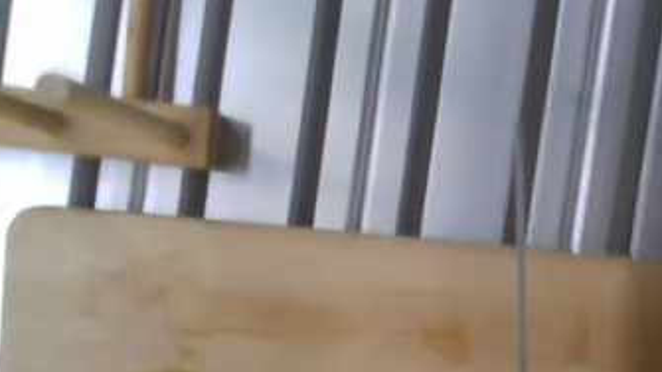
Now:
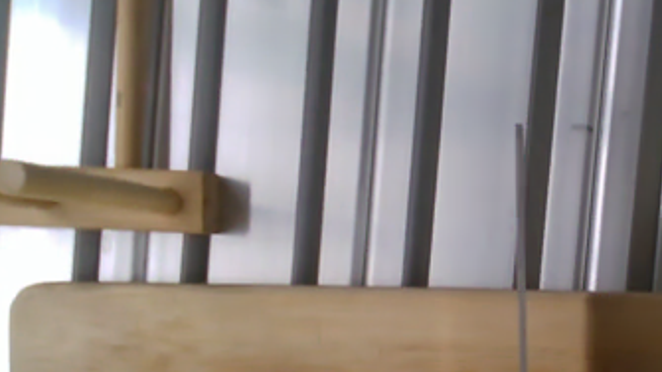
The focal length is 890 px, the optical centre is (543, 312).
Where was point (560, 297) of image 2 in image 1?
[548, 257]
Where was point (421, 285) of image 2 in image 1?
[414, 235]
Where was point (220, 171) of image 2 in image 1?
[223, 112]
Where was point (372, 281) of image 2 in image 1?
[366, 228]
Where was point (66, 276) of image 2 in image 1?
[62, 201]
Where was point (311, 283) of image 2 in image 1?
[306, 226]
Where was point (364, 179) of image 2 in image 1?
[365, 131]
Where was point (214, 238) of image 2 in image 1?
[213, 174]
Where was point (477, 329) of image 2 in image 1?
[467, 280]
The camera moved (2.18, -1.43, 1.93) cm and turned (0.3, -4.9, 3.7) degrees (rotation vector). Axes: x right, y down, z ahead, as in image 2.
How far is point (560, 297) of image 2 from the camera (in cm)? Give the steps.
Same point in image 1: (548, 257)
Lens distortion: small
With the camera's turn undone = (548, 257) rotated by (-0.3, 4.9, -3.7) degrees = (621, 259)
Shift in x = 621 - 560 = 61 px
Pixels from centre = 621 - 543 = 78 px
Depth = (focal length * move right - pixels from centre * move ahead) / shift = (890 * 2.18 - 78 * 1.93) / 61 = (1940.2 - 150.54) / 61 = 1789.66 / 61 = 29.3 cm
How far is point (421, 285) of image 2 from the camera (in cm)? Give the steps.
Same point in image 1: (414, 235)
Lens distortion: small
With the camera's turn undone = (414, 235) rotated by (-0.3, 4.9, -3.7) degrees = (486, 246)
Shift in x = 486 - 421 = 65 px
Pixels from centre = 486 - 543 = -57 px
Depth = (focal length * move right - pixels from centre * move ahead) / shift = (890 * 2.18 - (-57) * 1.93) / 65 = (1940.2 - (-110.01)) / 65 = 2050.21 / 65 = 31.5 cm
